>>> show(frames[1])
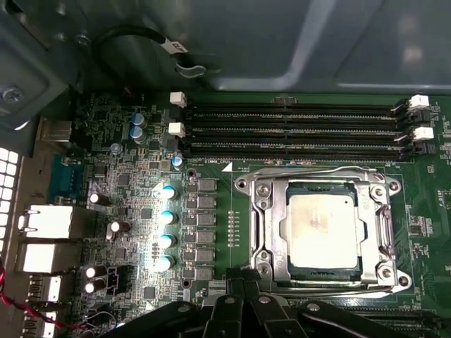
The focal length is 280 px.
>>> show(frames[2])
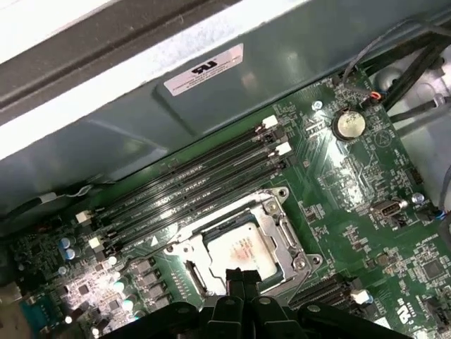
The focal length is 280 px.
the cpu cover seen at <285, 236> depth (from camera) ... 20.1 cm
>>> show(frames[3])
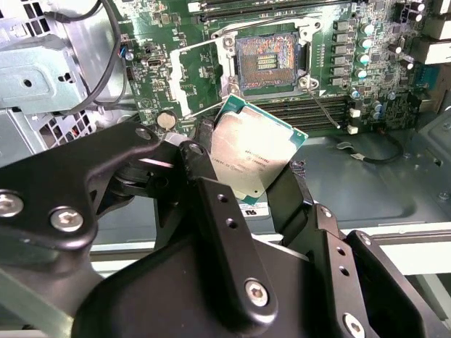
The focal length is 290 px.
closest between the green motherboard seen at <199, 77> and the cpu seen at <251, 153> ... the cpu
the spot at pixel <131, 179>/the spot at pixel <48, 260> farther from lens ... the spot at pixel <131, 179>
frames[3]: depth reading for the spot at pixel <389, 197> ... 24.5 cm
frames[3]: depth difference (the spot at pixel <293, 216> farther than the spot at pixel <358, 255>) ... 2.3 cm
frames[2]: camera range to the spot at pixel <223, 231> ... 20.6 cm
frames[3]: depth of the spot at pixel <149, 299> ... 5.8 cm
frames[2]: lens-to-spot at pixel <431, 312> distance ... 20.2 cm
